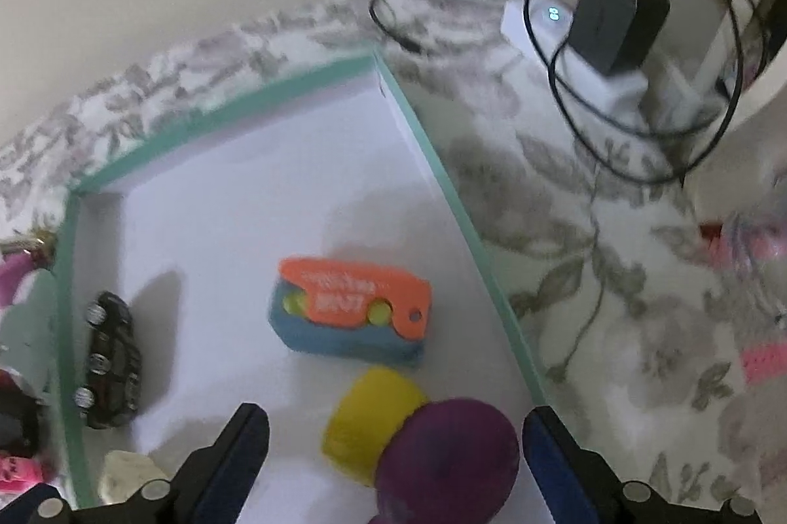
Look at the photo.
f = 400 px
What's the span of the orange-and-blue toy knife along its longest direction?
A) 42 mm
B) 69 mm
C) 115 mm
B)

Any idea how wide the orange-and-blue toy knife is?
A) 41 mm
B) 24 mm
A)

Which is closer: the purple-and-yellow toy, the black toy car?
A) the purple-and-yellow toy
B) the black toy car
A)

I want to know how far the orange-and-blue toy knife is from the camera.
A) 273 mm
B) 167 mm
B)

